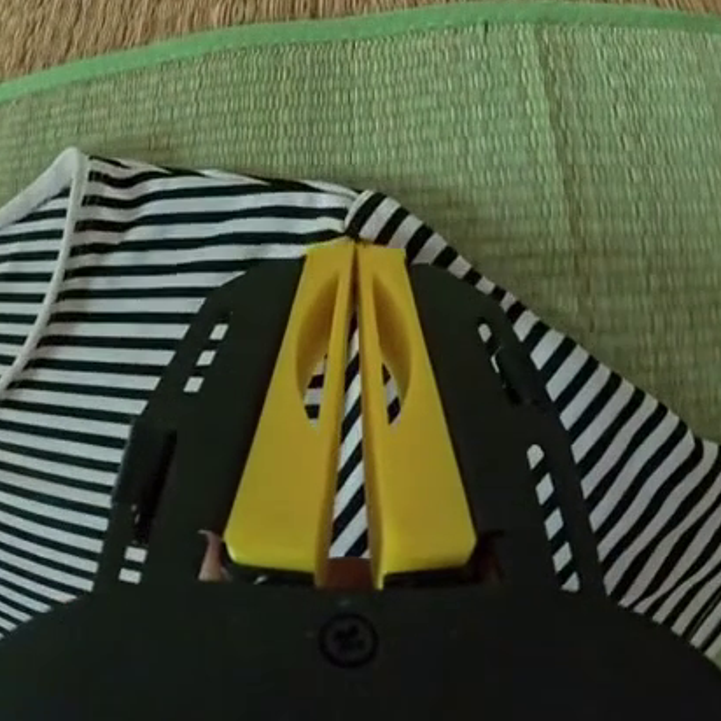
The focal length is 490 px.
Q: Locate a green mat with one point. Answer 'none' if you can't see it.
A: (x=625, y=179)
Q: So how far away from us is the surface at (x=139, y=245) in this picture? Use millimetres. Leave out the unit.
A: 233
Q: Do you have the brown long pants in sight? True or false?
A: false
